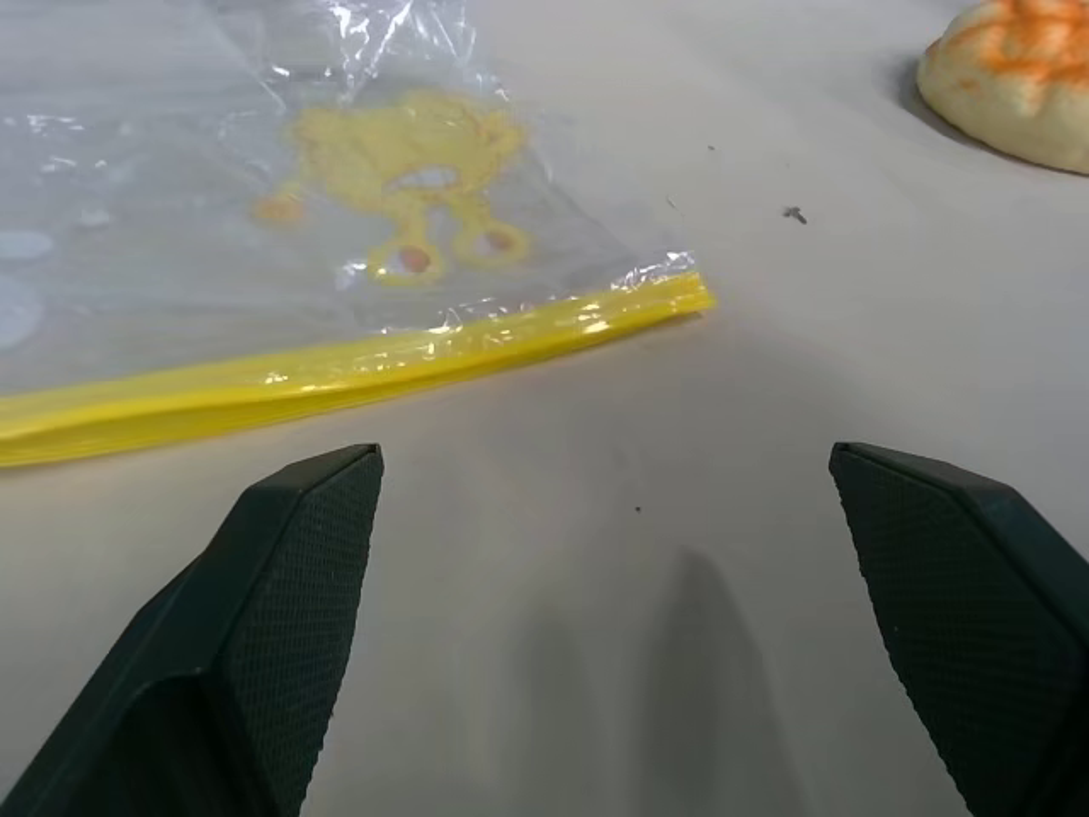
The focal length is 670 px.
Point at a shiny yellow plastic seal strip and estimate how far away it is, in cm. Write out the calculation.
Position in the image: (213, 399)
Endpoints: (350, 345), (361, 402)
Size in the image = sqrt((361 - 350)^2 + (402 - 345)^2) = 58 px
True size: about 1.2 cm
Distance from the camera = focal length * true size / size in the image = 670 * 1.2 / 58 = 13.9 cm
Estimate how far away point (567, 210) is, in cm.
18.4
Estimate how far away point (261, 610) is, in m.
0.064
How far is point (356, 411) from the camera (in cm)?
13.3
